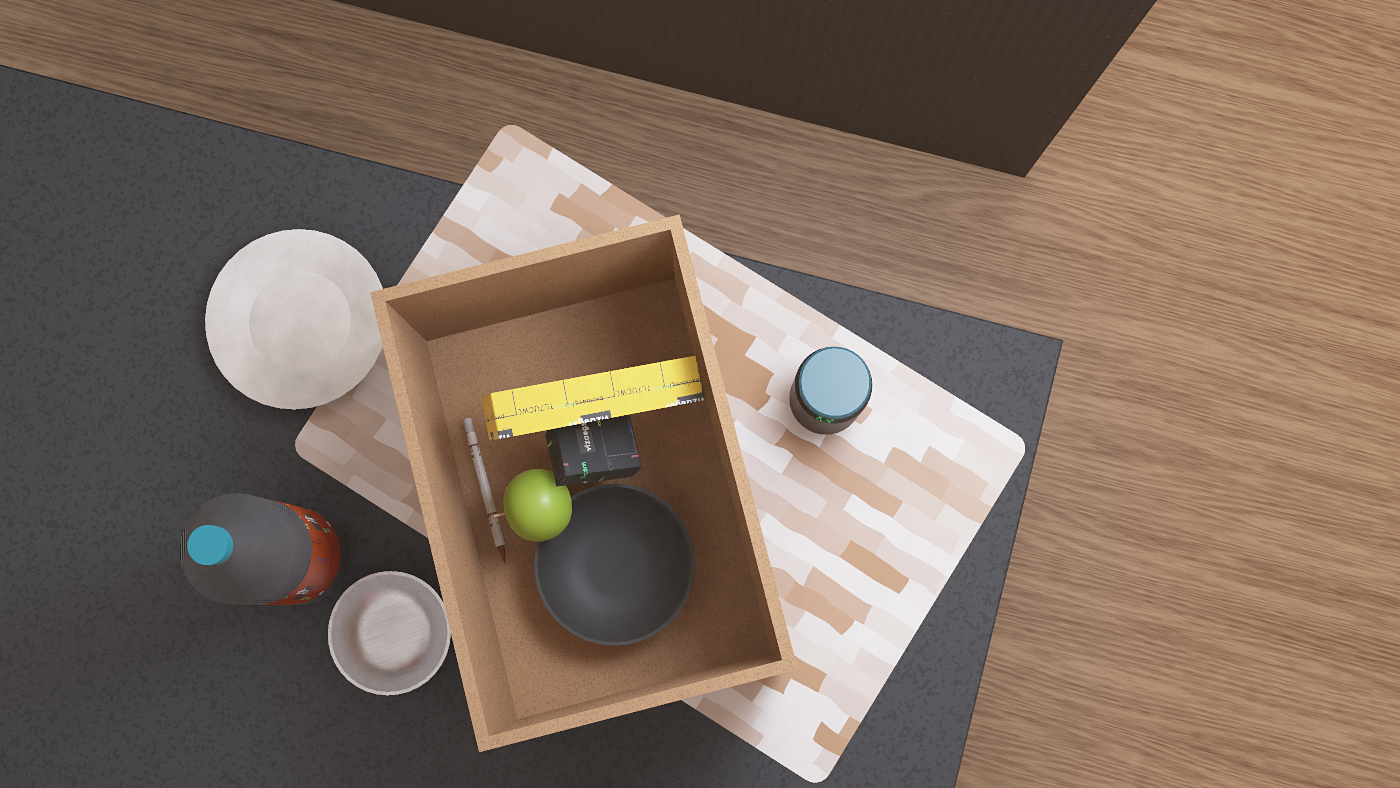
- Would the jar go between two walls 0.04 m apart? Answer yes or no.
- no
- depth from camera for the jar
Reply in plain English.
- The depth is 1.52 m.
